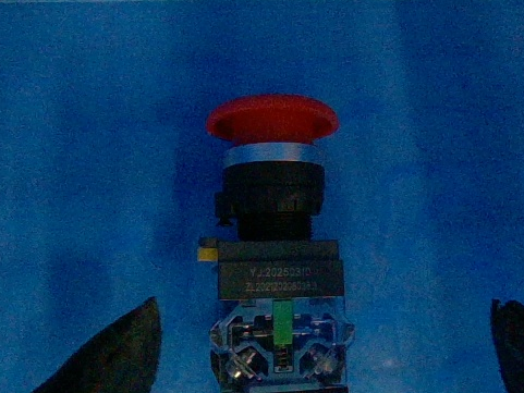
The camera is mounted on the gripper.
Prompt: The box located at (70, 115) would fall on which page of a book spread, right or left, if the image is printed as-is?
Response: Left.

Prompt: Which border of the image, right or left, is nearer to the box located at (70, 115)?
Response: Left.

